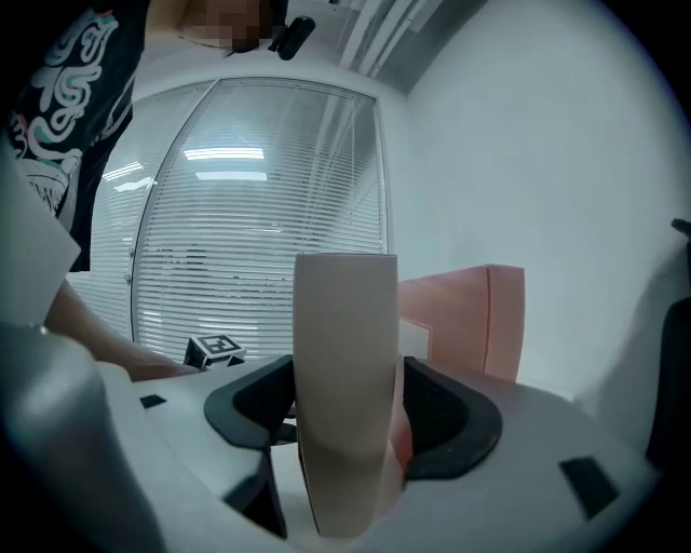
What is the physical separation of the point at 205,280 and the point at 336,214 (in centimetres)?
57.0

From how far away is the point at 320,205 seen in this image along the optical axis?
2.110 ft

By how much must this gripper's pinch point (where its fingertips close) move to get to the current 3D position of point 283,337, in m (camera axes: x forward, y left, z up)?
(0.449, 0.221, -0.168)

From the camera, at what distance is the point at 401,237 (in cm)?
70.3

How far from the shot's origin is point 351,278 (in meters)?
0.08

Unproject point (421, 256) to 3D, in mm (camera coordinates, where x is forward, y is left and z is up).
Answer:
(738, -362, 99)

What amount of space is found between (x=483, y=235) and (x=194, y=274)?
1093mm

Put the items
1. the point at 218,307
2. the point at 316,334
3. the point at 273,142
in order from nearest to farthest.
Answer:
the point at 316,334 < the point at 218,307 < the point at 273,142

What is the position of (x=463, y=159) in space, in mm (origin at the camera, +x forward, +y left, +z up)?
(552, -536, 537)

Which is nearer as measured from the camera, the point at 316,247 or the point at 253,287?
the point at 253,287

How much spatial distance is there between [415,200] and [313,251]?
0.58 meters

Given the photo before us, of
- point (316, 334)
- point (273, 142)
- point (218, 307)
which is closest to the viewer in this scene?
point (316, 334)

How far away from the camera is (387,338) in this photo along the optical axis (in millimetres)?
80

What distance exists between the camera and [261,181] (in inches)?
22.42

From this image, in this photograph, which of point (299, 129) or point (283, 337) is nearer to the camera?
point (283, 337)

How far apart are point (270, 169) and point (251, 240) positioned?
12.86 inches

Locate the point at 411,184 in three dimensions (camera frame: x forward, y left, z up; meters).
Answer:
(0.764, -0.349, 0.493)

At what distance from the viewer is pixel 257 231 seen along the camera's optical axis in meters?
0.56

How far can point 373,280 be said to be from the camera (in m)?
0.08

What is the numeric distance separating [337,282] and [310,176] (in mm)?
729

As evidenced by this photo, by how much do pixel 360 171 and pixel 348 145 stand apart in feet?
0.57

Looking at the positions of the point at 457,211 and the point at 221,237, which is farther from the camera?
the point at 457,211

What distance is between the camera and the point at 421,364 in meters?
0.07

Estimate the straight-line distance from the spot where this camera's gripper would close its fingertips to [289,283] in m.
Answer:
0.52

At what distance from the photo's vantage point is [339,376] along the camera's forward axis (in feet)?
0.25

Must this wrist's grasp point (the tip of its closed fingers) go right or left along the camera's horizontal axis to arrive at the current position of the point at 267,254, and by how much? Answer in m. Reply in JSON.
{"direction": "left", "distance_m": 0.282}

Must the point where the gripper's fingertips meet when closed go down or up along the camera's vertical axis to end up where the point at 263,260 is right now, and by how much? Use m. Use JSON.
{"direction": "up", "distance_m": 0.112}
